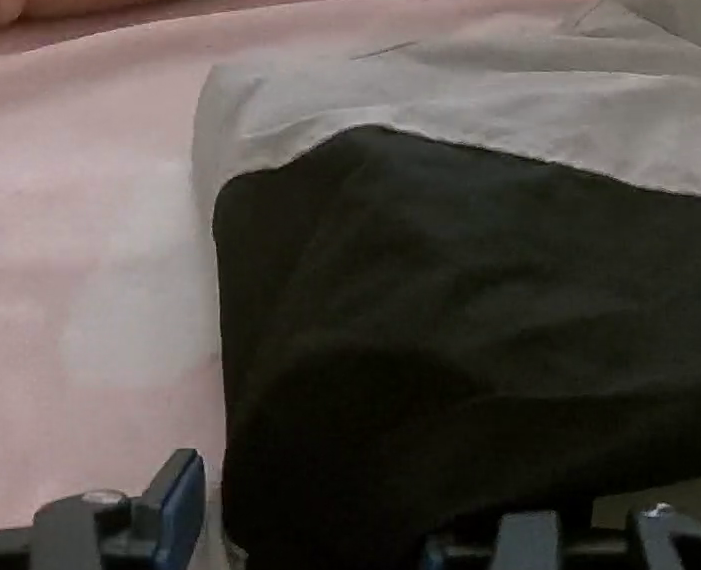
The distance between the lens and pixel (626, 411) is 10.8 centimeters.
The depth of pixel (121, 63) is 32.8 centimeters.
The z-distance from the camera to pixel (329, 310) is 13.0 centimeters.
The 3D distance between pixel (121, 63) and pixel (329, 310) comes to 25.0 centimeters.
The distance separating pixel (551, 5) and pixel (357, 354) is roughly 32.6 centimeters.
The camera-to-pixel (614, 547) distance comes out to 9.3 centimeters.
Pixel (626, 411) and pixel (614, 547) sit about 2.3 centimeters from each other.
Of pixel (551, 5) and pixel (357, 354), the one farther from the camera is pixel (551, 5).
